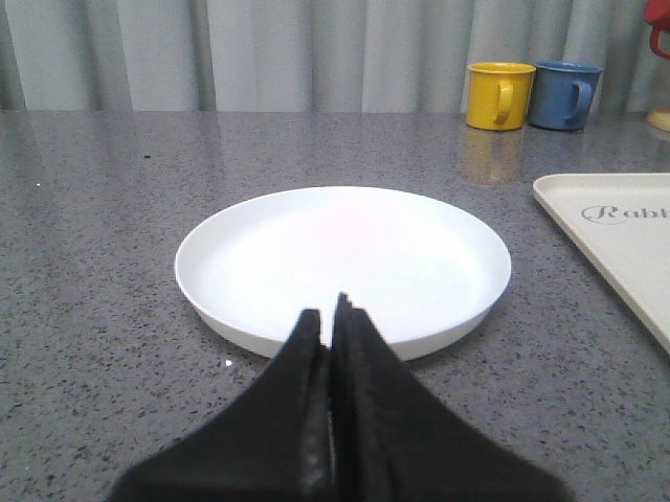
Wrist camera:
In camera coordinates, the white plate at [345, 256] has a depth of 320 millimetres.
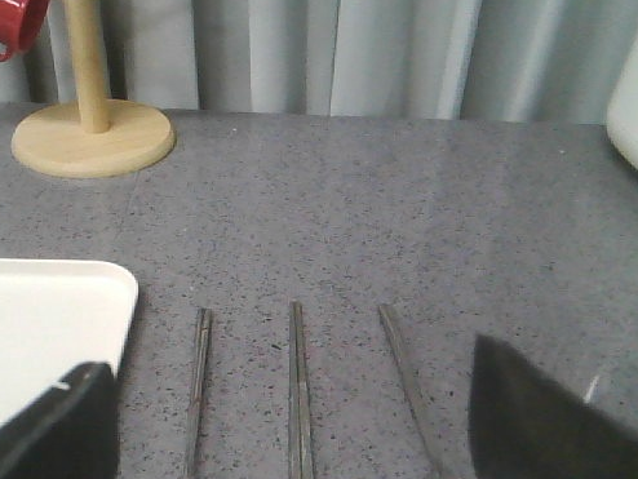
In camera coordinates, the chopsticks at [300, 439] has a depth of 346 millimetres.
